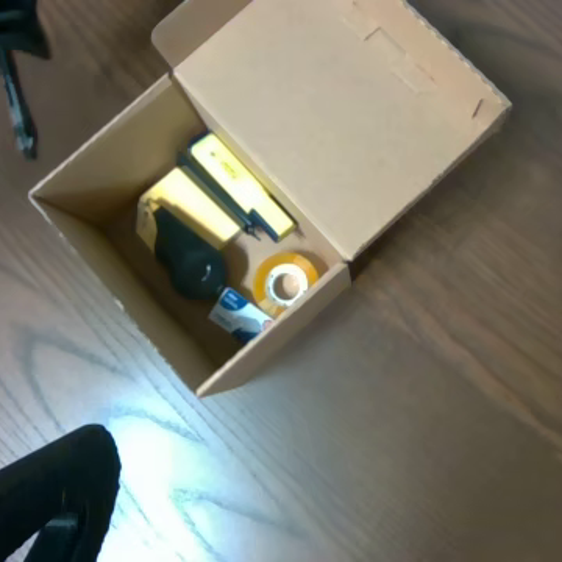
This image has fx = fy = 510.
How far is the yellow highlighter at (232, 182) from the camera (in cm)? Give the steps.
Actual size ≈ 11.0 cm
Endpoints: (194, 142), (283, 236)
Size in the image = sqrt((283 - 194)^2 + (236 - 142)^2) = 129 px
Distance from the camera = focal length * actual size / size in the image = 510 * 11.0 / 129 = 43.5 cm
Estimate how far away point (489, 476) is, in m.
0.41
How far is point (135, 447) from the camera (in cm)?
42.4
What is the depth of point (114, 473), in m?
0.10
